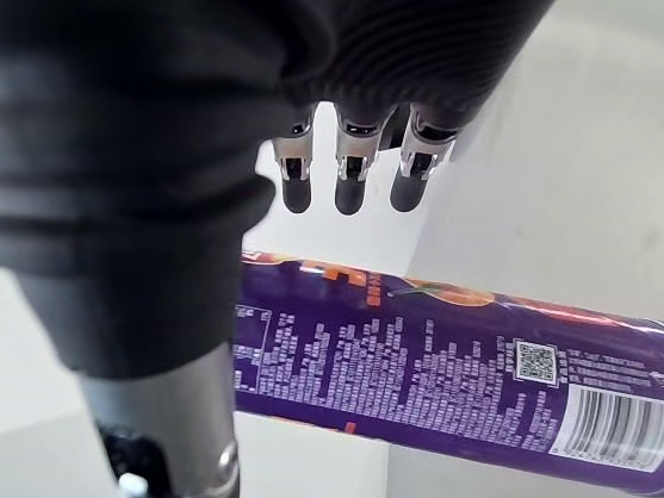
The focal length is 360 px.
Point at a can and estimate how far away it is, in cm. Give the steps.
Location: (446, 379)
Opposite edges: (448, 454), (477, 291)
Size in pixels = √((477 - 448)² + (454 - 291)²) = 166 px
Actual size ≈ 5.5 cm
Depth = focal length · actual size / size in pixels = 360 · 5.5 / 166 = 11.9 cm
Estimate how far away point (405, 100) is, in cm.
7.6
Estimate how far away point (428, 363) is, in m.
0.111
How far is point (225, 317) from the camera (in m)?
0.067
